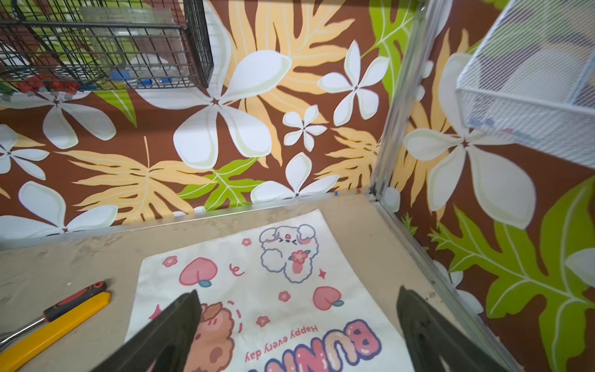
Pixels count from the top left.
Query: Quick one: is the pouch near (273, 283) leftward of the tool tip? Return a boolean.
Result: True
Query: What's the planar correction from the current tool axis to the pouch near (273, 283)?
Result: Left: 4.0 centimetres, then down: 20.1 centimetres
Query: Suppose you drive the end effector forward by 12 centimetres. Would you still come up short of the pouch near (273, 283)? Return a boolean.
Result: True
